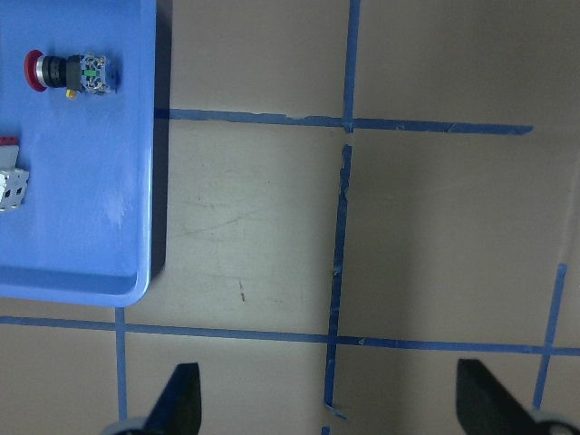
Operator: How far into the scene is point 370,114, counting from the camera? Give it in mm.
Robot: About 424mm.
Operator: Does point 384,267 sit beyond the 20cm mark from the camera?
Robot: Yep.
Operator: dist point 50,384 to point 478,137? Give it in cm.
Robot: About 55.8cm.
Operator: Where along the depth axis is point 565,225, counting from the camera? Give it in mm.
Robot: About 442mm.
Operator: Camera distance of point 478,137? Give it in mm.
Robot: About 426mm.
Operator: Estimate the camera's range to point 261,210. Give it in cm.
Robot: About 44.7cm.
